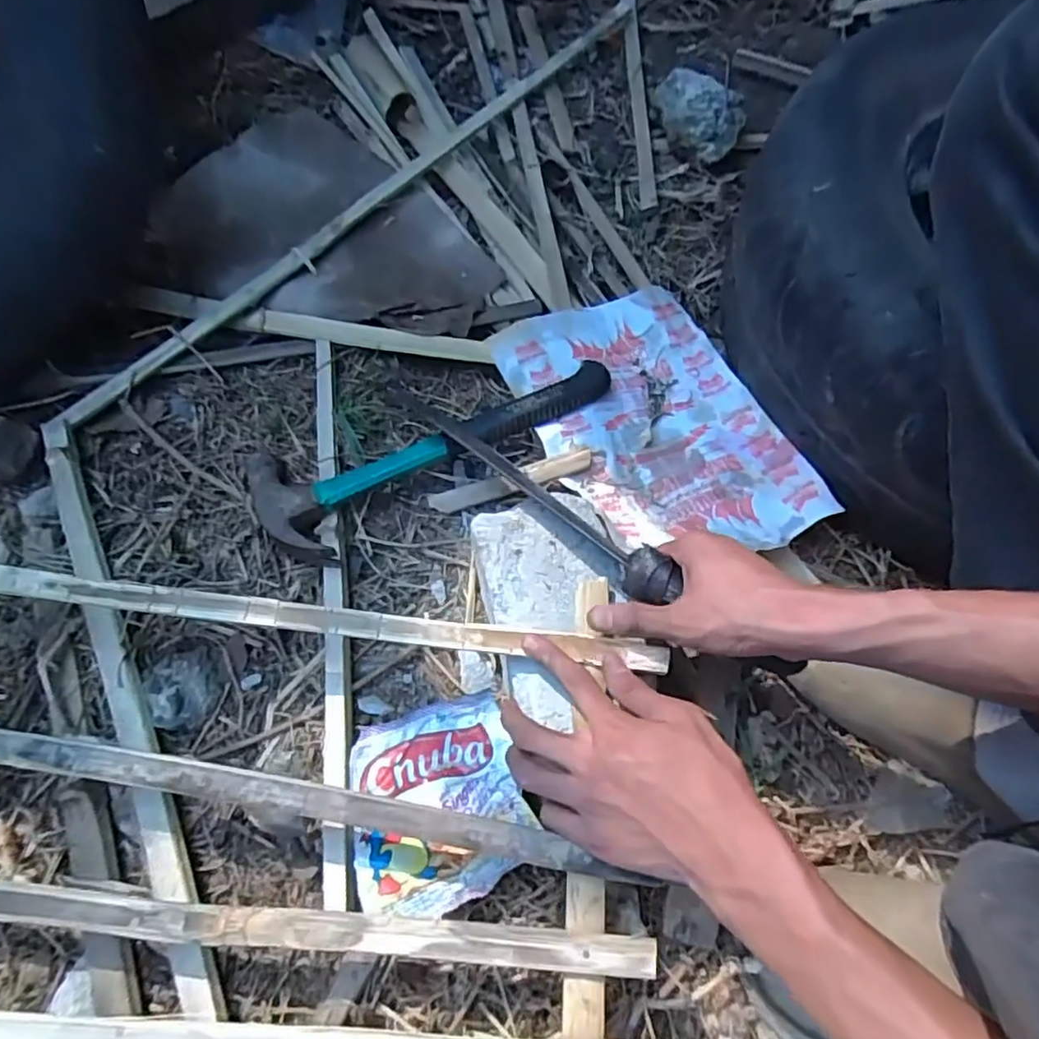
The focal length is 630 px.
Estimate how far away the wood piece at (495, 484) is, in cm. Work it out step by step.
Opposite edges: (429, 507), (592, 455)
Physical size ≈ 15.3 cm
Size in pixels = sqrt((592 - 429)^2 + (507 - 455)^2) = 171 px
Depth = focal length * physical size / size in pixels = 630 * 15.3 / 171 = 56.4 cm
